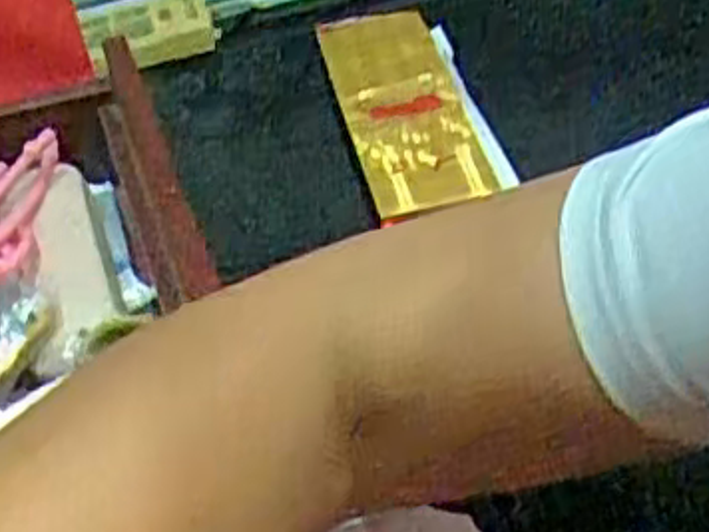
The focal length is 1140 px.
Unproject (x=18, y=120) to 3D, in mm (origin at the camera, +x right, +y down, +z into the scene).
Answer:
(-206, -89, 701)

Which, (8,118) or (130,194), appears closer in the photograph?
(8,118)

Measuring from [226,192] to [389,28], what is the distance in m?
0.23

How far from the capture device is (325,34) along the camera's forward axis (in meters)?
1.11

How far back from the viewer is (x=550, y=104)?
1057 millimetres

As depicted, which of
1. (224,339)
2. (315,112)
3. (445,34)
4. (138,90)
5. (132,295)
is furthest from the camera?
(315,112)

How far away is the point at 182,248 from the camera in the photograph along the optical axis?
3.762 ft

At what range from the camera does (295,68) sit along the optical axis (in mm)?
1168

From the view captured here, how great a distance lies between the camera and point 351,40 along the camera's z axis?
1108 millimetres

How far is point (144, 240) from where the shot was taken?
1065mm

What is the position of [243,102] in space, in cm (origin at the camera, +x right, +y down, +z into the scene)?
(-10.5, -15.5, 108.7)

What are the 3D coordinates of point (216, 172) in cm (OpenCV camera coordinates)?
(-13.5, -9.1, 111.3)

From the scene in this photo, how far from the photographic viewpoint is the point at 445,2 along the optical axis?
44.21 inches

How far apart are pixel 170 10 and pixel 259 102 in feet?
0.40

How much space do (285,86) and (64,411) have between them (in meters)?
0.90

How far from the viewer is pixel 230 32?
1137 millimetres

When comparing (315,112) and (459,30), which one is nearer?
(459,30)

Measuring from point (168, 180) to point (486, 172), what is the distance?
29.8cm

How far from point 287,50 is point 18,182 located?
0.54 metres

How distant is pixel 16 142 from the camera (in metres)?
0.72

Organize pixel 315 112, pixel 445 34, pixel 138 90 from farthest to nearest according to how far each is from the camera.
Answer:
pixel 315 112 → pixel 445 34 → pixel 138 90
